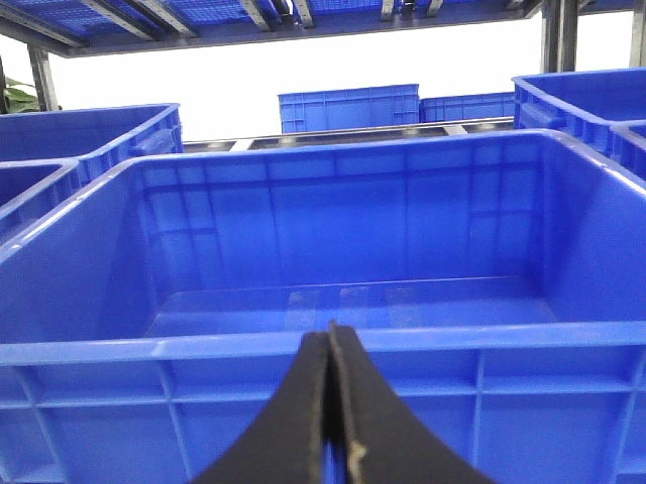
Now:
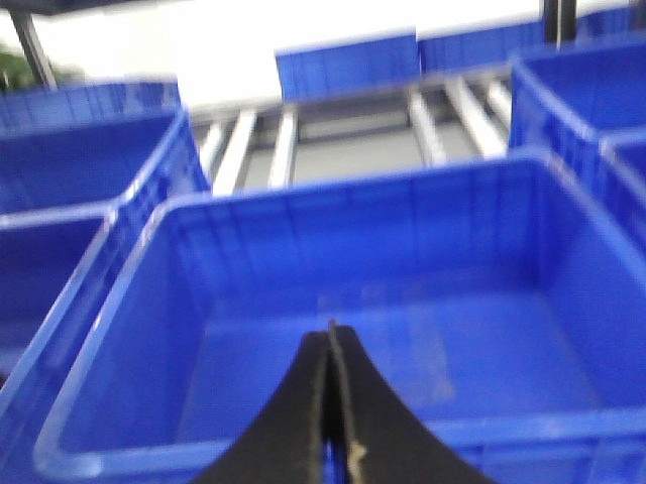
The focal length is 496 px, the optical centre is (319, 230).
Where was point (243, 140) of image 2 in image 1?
hidden
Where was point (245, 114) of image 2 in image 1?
[242, 140]
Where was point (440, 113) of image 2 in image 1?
hidden
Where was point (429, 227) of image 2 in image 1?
[422, 212]
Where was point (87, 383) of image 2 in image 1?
out of view
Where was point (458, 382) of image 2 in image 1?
hidden
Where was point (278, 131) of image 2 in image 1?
hidden
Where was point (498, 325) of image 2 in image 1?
[495, 324]
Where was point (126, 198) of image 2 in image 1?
[92, 155]
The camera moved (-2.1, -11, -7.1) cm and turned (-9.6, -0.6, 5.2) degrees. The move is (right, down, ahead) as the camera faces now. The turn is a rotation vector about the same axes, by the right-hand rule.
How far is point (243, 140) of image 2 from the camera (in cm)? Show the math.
In image 1: hidden, so can't triangulate
Estimated depth ≈ 107.2 cm
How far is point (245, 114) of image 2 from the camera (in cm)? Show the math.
In image 1: (242, 140)
Lens distortion: small
With the camera's turn undone = (242, 140) rotated by (9.6, 0.6, -5.2) degrees = (232, 59)
Parallax in y = 59 − 114 = -55 px
Pixels from centre = 59 − 230 = -171 px
Depth = (focal length × move down − pixels from centre × move ahead) ÷ parallax = (496 × (-11) − (-171) × (-7.1)) ÷ (-55) = (-5456 − 1214.1) ÷ (-55) = -6670.1 ÷ (-55) = 121.3 cm
